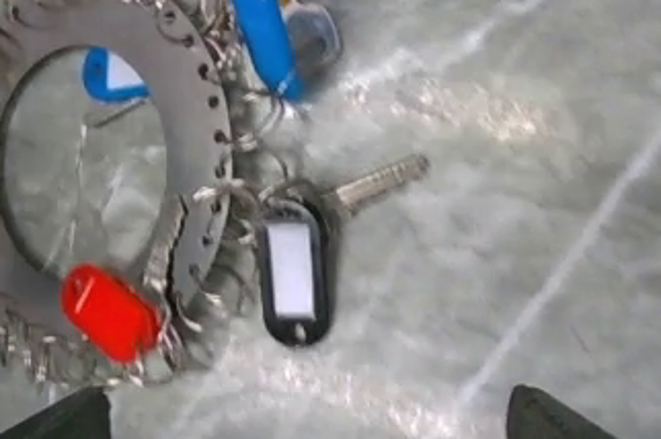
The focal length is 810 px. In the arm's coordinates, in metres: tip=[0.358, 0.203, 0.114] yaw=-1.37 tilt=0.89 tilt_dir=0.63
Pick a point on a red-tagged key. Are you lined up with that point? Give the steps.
Red-tagged key: at (99, 304)
Going straight down, the gripper lands at: (477, 339)
Offset right in the image ~ -0.130 m
Offset up in the image ~ 0.006 m
Image right, in the arm's axes = (cos(yaw), sin(yaw)) = (cos(-1.37), sin(-1.37)) = (0.199, -0.980)
Image up, in the arm's axes = (-sin(yaw), cos(yaw)) = (0.980, 0.199)
Move = offset right * image right + offset up * image up = -0.130 * (0.199, -0.980) + 0.006 * (0.980, 0.199) = (-0.020, 0.129) m
Goal = tip + move = (0.358, 0.203) + (-0.020, 0.129) = (0.338, 0.332) m
Distance to move = sqrt((-0.020)**2 + 0.129**2) = 0.131 m
Lined up (within 0.02 m)? 0.131 >= 0.02, so no
